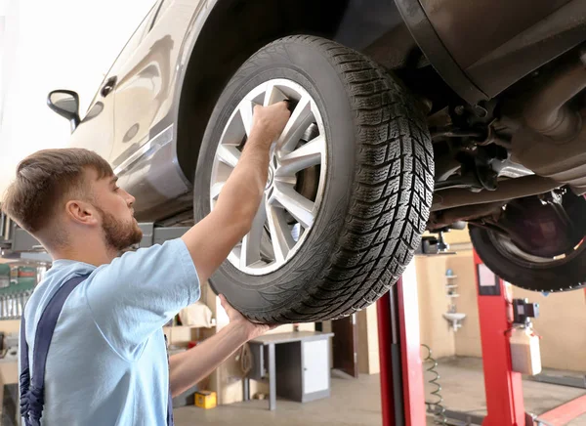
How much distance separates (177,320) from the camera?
5.32m

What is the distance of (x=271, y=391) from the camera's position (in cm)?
478

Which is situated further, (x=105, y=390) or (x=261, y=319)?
(x=261, y=319)

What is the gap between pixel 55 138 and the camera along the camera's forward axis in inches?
180

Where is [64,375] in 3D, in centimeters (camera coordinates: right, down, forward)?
(-38, 27, 75)

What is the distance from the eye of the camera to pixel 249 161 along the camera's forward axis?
911 millimetres

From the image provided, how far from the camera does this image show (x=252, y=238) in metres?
1.09

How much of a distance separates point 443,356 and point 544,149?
23.6 feet

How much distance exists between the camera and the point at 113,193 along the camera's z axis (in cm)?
95

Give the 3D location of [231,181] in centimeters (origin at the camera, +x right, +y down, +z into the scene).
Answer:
(-12, -6, 86)

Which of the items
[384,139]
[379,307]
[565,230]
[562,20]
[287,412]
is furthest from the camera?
[287,412]

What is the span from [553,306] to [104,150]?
6604mm

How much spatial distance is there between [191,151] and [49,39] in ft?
10.2

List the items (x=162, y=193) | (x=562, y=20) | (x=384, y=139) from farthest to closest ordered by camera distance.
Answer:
(x=162, y=193), (x=384, y=139), (x=562, y=20)

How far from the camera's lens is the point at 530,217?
223 cm

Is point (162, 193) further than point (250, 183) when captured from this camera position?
Yes

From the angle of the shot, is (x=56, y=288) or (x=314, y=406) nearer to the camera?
(x=56, y=288)

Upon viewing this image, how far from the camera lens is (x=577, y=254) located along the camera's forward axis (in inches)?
88.0

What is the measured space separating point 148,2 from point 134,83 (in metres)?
2.24

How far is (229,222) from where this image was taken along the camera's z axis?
0.80 m

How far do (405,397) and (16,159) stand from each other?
422cm

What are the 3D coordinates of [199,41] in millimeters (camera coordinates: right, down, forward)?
(-271, -498, 1300)

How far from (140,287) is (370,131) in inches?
19.2
